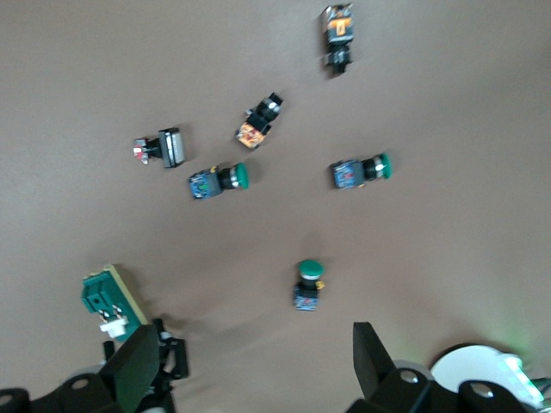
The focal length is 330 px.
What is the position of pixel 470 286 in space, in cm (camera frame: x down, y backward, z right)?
(13.5, -56.2, 32.8)

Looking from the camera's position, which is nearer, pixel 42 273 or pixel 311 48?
pixel 311 48

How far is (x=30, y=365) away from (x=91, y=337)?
0.124m

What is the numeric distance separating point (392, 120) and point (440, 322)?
36.8cm

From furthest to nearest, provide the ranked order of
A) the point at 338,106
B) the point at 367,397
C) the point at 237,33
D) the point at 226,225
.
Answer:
the point at 226,225
the point at 338,106
the point at 237,33
the point at 367,397

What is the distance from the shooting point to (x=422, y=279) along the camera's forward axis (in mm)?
553

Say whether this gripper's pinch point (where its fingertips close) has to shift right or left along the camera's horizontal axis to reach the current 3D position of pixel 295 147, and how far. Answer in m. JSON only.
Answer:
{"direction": "right", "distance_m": 0.036}

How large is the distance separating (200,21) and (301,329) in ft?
1.617

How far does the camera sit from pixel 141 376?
131mm

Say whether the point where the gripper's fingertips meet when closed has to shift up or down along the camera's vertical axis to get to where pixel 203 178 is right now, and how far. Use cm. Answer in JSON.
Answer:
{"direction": "up", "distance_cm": 10.0}

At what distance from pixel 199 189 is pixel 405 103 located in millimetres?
308

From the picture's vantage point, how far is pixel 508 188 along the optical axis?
50.7 centimetres

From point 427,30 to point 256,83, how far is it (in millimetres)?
234

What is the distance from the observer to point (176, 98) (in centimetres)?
44.5

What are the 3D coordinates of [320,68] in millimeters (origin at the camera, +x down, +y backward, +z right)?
(-185, -440, 57)

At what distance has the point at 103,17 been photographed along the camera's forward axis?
411mm

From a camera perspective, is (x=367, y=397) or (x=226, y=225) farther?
(x=226, y=225)

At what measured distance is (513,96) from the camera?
0.462 meters

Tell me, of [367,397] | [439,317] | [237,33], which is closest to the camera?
[367,397]

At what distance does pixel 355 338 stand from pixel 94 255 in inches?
19.21

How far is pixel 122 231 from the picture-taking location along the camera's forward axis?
1.647 feet

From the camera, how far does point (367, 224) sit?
1.696ft

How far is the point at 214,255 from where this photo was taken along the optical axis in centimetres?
52.2

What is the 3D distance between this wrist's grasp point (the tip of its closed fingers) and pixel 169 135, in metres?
0.336

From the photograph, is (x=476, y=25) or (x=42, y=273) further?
(x=42, y=273)

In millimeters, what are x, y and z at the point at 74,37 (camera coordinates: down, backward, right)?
(-215, -416, -256)

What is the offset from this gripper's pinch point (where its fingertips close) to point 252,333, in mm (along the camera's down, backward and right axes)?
(157, -410, -32)
